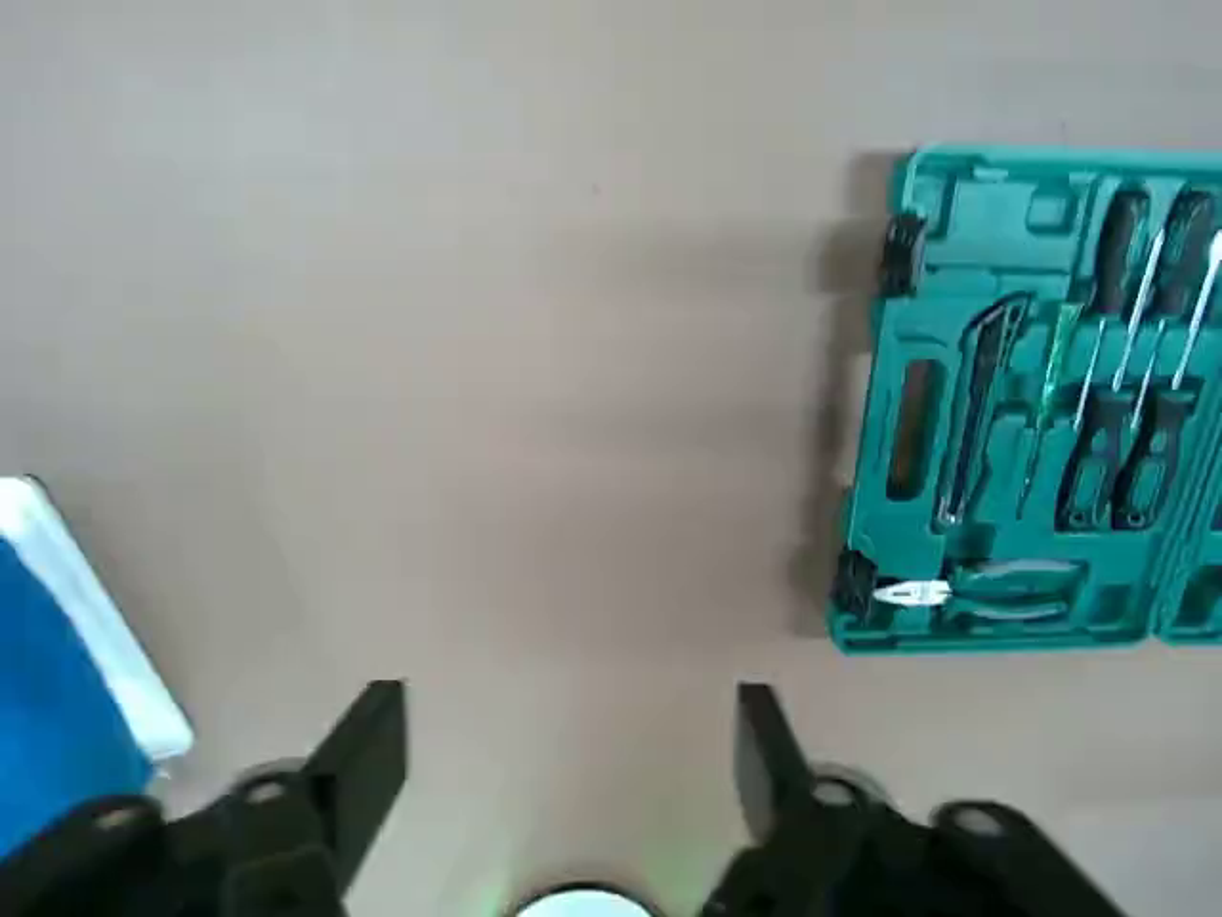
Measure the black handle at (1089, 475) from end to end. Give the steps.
Real span ≈ 10.4 cm
Edges: (1078, 529), (1109, 389)
Span in pixels = √((1109 − 1078)² + (529 − 389)²) = 143 px
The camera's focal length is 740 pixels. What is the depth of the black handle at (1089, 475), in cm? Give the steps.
Depth = focal length × real span / span in pixels = 740 × 10.4 / 143 = 53.8 cm
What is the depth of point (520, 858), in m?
0.652
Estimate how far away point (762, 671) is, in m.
0.597
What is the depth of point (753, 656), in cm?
59.1
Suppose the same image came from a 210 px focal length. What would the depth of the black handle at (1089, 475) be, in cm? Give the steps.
Depth = focal length × real span / span in pixels = 210 × 10.4 / 143 = 15.3 cm
